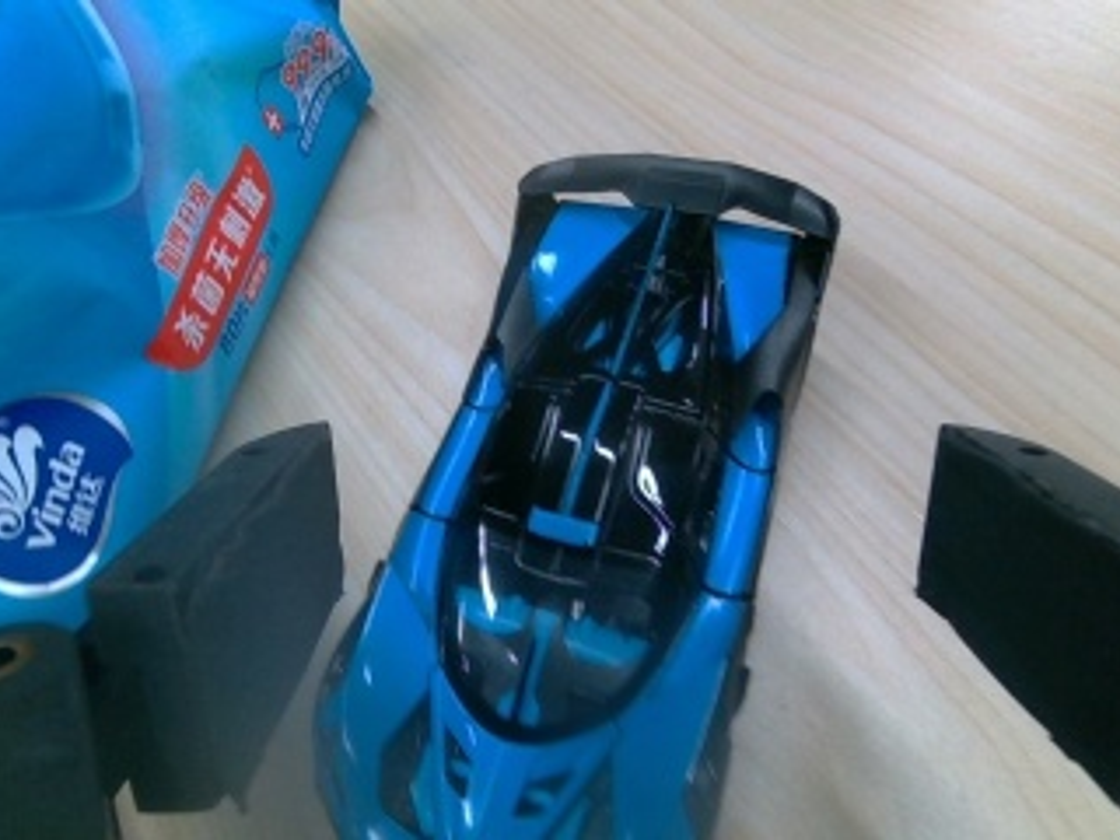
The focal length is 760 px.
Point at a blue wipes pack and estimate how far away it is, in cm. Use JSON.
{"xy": [82, 148], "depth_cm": 14.5}
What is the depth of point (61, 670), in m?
0.057
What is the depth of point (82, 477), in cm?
14.3
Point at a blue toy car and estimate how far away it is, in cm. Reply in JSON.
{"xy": [533, 684], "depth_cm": 12.2}
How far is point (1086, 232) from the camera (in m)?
0.181
